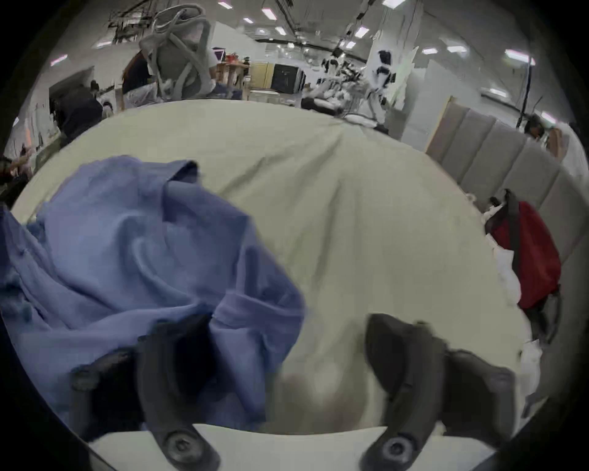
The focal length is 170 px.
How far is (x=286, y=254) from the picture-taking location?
0.386 feet

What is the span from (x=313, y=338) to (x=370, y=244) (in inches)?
3.53

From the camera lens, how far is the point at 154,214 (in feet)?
0.370

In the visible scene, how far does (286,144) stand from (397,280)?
23.2cm

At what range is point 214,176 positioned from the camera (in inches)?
6.29

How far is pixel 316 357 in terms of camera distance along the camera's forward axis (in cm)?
7.8

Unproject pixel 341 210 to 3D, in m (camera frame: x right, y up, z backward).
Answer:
(0.044, 0.024, -0.160)

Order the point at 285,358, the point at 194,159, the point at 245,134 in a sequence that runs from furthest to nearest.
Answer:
the point at 245,134 > the point at 194,159 > the point at 285,358

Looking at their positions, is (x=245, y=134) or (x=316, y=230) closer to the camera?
(x=316, y=230)

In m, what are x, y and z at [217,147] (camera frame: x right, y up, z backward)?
(-0.107, 0.122, -0.206)

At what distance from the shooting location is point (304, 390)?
6.6cm

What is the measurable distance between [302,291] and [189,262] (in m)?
0.075

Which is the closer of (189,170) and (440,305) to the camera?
(440,305)

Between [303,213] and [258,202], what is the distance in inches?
1.59

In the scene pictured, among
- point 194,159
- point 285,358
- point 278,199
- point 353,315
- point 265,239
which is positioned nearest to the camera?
point 285,358

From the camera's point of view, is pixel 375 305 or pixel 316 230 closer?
pixel 375 305

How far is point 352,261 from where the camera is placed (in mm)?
124

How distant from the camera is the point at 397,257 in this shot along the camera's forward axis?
13.4 centimetres

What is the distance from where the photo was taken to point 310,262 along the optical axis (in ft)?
0.385

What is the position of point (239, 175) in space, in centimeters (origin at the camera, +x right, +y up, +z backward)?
(-5.7, 6.2, -16.8)

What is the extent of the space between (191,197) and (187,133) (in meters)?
0.217

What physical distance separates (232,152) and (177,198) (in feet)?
0.374

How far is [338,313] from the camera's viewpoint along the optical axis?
9.6 centimetres
